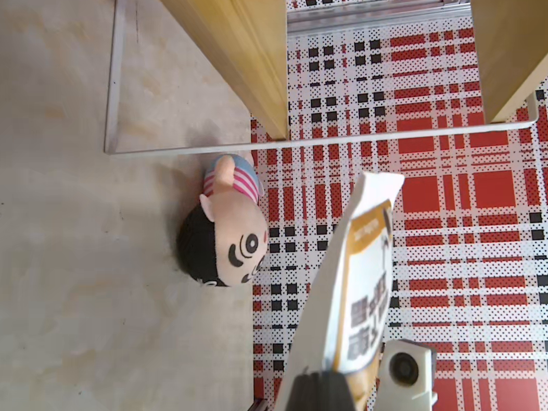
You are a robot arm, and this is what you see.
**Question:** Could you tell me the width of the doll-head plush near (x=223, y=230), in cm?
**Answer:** 9.3 cm.

